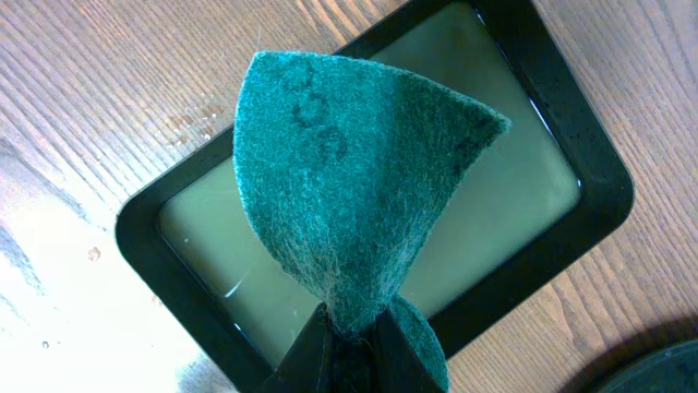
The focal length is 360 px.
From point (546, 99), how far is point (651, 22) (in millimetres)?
108

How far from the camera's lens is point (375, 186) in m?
0.079

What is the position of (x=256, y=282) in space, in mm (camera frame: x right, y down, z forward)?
(-63, 56, 236)

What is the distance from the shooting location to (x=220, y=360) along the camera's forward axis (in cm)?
20.4

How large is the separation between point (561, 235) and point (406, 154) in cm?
21.8

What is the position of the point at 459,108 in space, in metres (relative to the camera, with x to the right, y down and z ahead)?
(0.025, -0.021, 0.082)

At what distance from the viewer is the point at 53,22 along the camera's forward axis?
209 millimetres

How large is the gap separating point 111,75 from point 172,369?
0.194 meters

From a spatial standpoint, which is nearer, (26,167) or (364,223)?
(364,223)

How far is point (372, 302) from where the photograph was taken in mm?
78

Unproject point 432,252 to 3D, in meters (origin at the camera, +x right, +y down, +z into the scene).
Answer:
(0.057, 0.039, 0.250)

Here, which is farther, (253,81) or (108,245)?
(108,245)

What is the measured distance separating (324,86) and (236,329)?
201mm

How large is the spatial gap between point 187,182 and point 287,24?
118mm

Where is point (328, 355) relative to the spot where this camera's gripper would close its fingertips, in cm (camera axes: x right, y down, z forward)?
(-0.4, -0.3, -2.5)

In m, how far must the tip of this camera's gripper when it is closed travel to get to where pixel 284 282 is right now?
0.151

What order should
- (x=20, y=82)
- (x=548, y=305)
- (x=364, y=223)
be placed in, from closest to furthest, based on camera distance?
(x=364, y=223) < (x=20, y=82) < (x=548, y=305)

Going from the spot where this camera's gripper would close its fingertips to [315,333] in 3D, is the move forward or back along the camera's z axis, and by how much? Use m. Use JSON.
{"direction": "back", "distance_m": 0.022}

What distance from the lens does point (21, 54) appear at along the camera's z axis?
20.9cm

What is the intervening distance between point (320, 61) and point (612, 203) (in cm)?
23.5

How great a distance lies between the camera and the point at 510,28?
22.6 cm

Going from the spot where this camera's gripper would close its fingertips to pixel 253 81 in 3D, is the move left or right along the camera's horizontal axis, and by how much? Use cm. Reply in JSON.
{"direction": "left", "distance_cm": 2.5}

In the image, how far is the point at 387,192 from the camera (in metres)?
0.079

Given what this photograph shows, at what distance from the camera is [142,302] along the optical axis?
230 mm

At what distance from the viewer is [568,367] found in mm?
276

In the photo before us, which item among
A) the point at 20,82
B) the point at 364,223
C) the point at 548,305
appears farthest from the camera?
the point at 548,305
